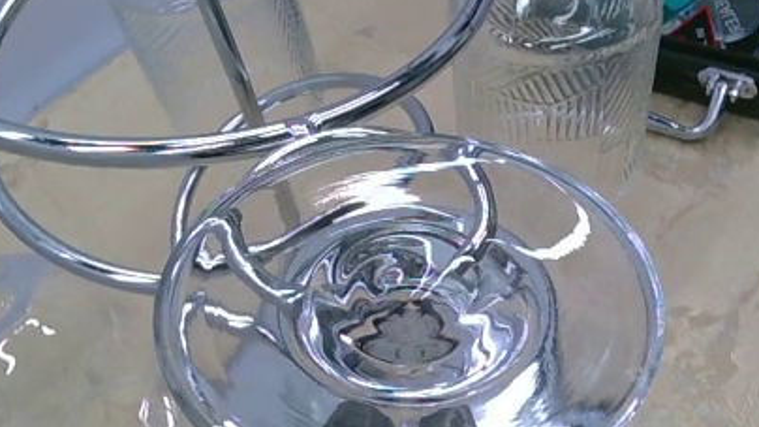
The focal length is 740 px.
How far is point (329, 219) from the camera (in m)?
0.112
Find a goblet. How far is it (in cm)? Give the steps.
Position in the image: (423, 350)
Endpoints: (179, 244), (637, 407)
Size in pixels = sqrt((637 - 179)^2 + (407 - 244)^2) = 486 px
Real size: about 6.6 cm
Distance = focal length * real size / size in pixels = 740 * 6.6 / 486 = 10.0 cm
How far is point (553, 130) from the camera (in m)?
0.233
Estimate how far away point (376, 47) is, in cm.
56.4
